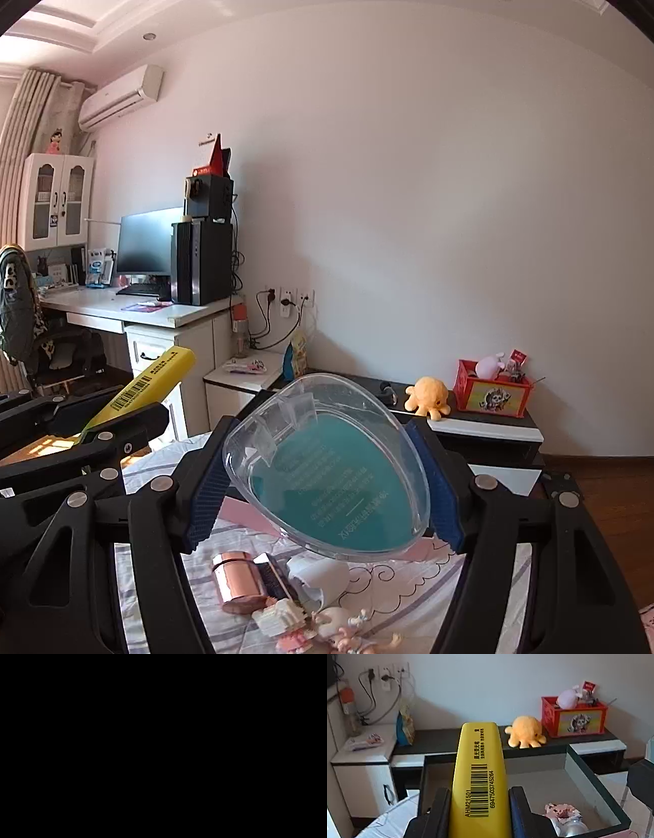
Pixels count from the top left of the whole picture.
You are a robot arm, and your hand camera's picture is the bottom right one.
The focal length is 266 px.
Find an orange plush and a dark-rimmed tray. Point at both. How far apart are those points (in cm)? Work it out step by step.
Orange plush: pixel (526, 732), depth ≈ 122.9 cm
Dark-rimmed tray: pixel (595, 788), depth ≈ 38.8 cm
Gap in the image plane ≈ 8.4 cm
Depth gap = 122.9 - 38.8 = 84.1 cm
Distance = sqrt(gap in the image plane^2 + depth gap^2) = sqrt(8.4^2 + 84.1^2) = 84.5 cm
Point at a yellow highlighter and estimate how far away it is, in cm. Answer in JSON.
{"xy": [479, 801], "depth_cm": 10.7}
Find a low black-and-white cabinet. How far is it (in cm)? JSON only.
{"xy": [595, 745], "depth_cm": 125.4}
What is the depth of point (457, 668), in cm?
138.0
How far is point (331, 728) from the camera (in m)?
1.136
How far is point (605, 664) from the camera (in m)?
1.444
